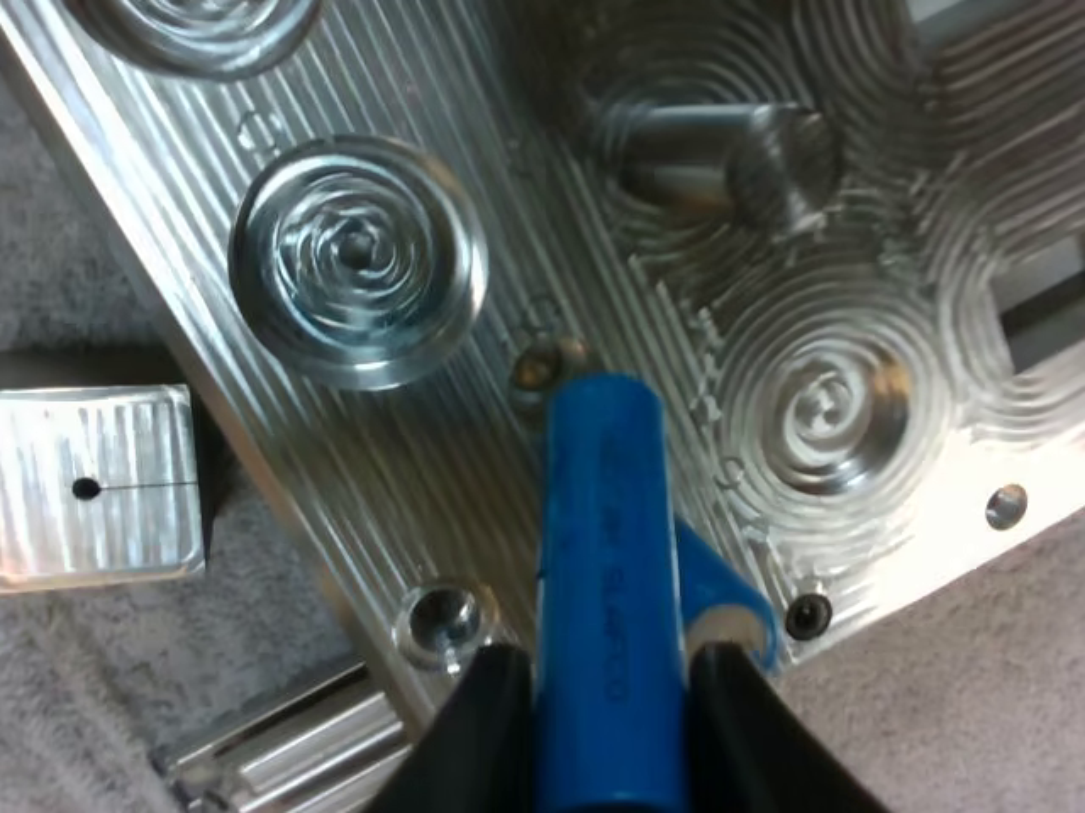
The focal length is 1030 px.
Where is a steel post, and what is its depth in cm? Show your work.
Position in the image: (746, 161)
Edge pixels: (718, 104), (718, 222)
Size in pixels = 222 - 104 = 118 px
True size ~ 1.6 cm
Distance from the camera = focal length * true size / size in pixels = 1030 * 1.6 / 118 = 14.0 cm
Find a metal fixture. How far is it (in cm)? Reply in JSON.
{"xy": [445, 510], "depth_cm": 18.2}
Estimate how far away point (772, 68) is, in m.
0.175
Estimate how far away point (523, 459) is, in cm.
18.3
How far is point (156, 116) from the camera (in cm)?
15.4
